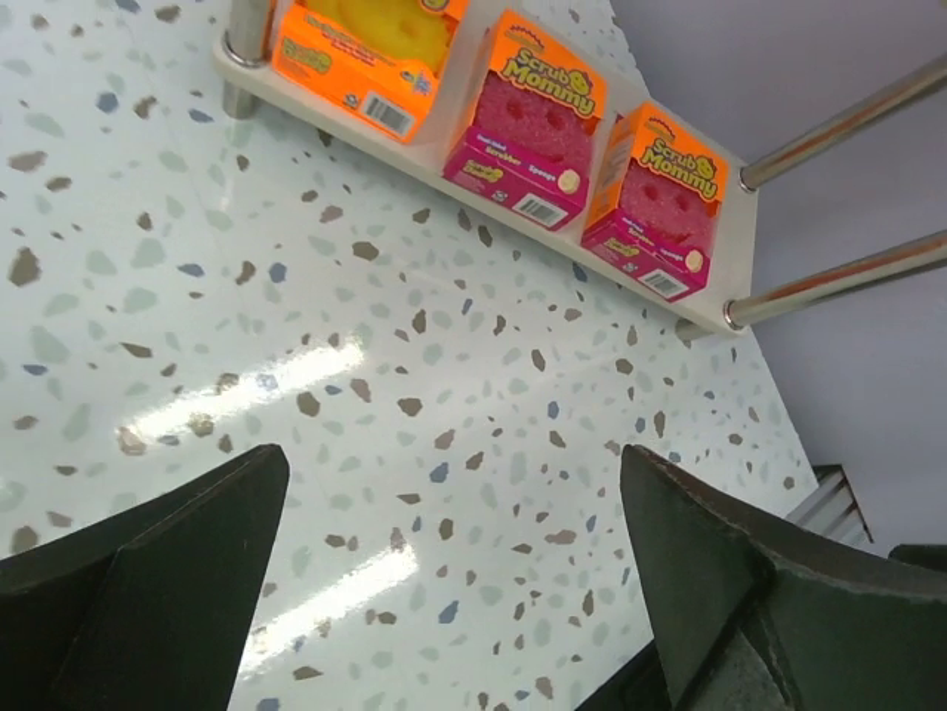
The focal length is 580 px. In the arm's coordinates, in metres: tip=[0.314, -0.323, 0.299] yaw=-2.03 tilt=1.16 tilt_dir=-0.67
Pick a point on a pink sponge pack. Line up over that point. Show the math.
Pink sponge pack: at (521, 154)
Spot straight below the gripper: (286, 494)
Gap right in the image ≈ 0.125 m
Gap up in the image ≈ 0.235 m
Image right, in the arm's axes = (cos(yaw), sin(yaw)) = (cos(-2.03), sin(-2.03)) = (-0.443, -0.896)
Image up, in the arm's axes = (-sin(yaw), cos(yaw)) = (0.896, -0.443)
Move = gap right × image right + gap up × image up = 0.125 × (-0.443, -0.896) + 0.235 × (0.896, -0.443) = (0.155, -0.216) m
Target = tip + move = (0.314, -0.323) + (0.155, -0.216) = (0.469, -0.539) m
Length of the move = √(0.155² + (-0.216)²) = 0.266 m
Lined up before moving (within 0.02 m)? 0.266 ≥ 0.02, so no
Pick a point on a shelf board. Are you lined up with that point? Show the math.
Shelf board: at (419, 159)
Spot straight below the gripper: (286, 494)
Gap right in the image ≈ 0.062 m
Gap up in the image ≈ 0.236 m
Image right, in the arm's axes = (cos(yaw), sin(yaw)) = (cos(-2.03), sin(-2.03)) = (-0.443, -0.896)
Image up, in the arm's axes = (-sin(yaw), cos(yaw)) = (0.896, -0.443)
Move = gap right × image right + gap up × image up = 0.062 × (-0.443, -0.896) + 0.236 × (0.896, -0.443) = (0.184, -0.160) m
Target = tip + move = (0.314, -0.323) + (0.184, -0.160) = (0.498, -0.483) m
Length of the move = √(0.184² + (-0.160)²) = 0.244 m
Lined up (within 0.02 m)? 0.244 ≥ 0.02, so no
